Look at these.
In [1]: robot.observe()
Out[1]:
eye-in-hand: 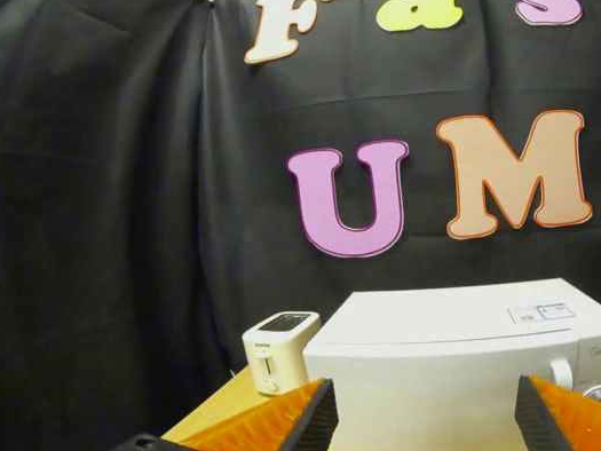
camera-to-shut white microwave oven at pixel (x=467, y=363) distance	34.0 centimeters
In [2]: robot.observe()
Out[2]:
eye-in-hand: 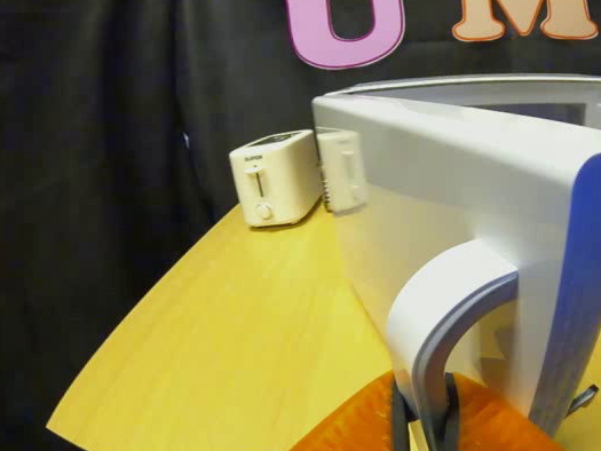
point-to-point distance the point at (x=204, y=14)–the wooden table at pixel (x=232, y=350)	83.4 centimeters
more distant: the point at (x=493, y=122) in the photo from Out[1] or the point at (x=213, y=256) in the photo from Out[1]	the point at (x=213, y=256) in the photo from Out[1]
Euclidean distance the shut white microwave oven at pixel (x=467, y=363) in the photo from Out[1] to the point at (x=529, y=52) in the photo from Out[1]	79.4 centimeters
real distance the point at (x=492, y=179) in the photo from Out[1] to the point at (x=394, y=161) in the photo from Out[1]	22.4 centimeters
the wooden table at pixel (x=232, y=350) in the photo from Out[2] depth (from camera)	36.2 centimeters
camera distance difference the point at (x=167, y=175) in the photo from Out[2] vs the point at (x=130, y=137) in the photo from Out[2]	11.2 centimeters
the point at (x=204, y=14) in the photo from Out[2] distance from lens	74.7 centimeters
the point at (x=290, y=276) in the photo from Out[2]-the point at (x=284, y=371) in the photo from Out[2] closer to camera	the point at (x=284, y=371) in the photo from Out[2]
